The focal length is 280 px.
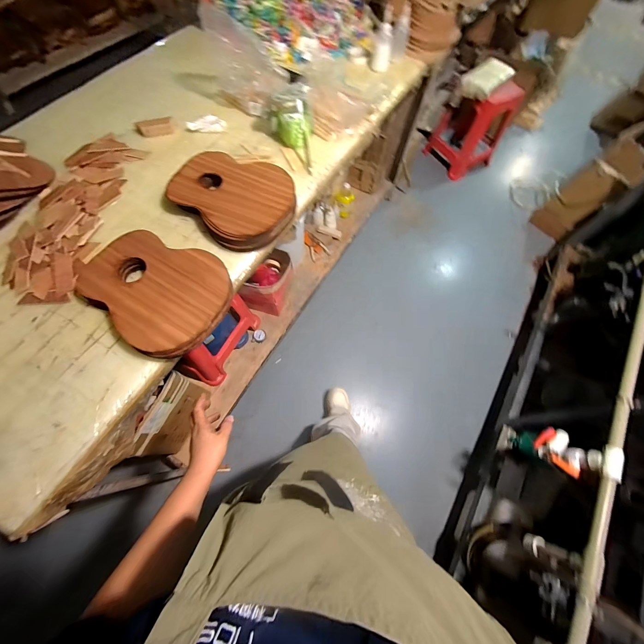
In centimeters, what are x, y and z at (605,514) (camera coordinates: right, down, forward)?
(61.2, 41.5, 60.5)

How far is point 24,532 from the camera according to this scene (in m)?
0.48

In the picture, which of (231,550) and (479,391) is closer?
(231,550)

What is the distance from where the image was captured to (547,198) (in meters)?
2.03

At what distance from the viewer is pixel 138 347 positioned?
1.814 ft

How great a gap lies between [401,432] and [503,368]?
2.023 ft

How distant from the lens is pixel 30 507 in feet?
1.59

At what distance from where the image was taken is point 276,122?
823 mm

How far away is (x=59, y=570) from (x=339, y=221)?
2005 mm

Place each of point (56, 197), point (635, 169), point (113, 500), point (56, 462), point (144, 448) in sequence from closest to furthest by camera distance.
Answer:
1. point (56, 462)
2. point (56, 197)
3. point (144, 448)
4. point (113, 500)
5. point (635, 169)

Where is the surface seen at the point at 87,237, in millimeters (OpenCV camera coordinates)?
(-567, -205, 677)

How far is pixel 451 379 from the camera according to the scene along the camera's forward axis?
54.73 inches

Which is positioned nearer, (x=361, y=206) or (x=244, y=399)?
(x=244, y=399)

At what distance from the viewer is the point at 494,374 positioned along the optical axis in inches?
55.88

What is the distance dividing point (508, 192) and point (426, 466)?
194.3cm

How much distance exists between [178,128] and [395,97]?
75.2cm

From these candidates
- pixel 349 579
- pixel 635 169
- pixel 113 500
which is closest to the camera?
pixel 349 579

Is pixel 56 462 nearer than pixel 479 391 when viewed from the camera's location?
Yes

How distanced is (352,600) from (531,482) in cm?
113.1

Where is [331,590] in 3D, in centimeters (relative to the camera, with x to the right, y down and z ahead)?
(0.7, 19.8, 20.7)

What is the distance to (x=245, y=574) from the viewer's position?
21.2 centimetres

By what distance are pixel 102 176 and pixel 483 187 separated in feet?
7.63

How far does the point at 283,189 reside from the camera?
713 mm
